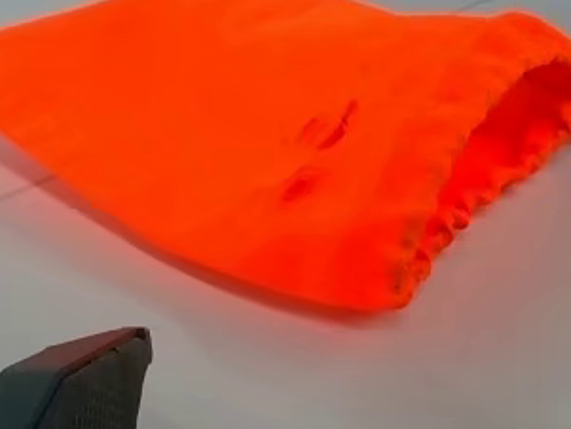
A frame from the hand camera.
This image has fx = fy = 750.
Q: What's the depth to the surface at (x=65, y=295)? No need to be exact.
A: Roughly 0.21 m from the viewpoint.
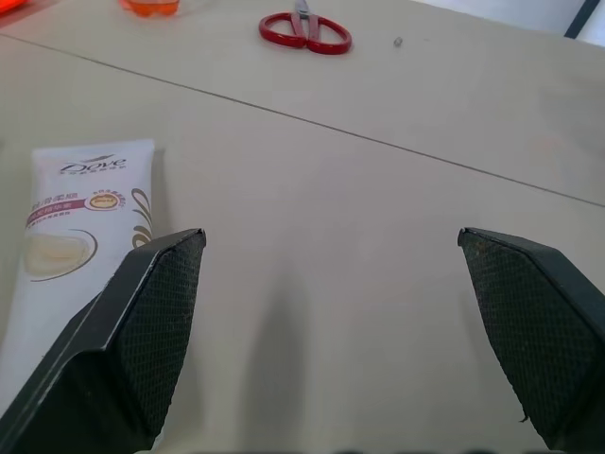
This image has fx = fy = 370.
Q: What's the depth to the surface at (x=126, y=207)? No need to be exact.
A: Roughly 0.16 m from the viewpoint.
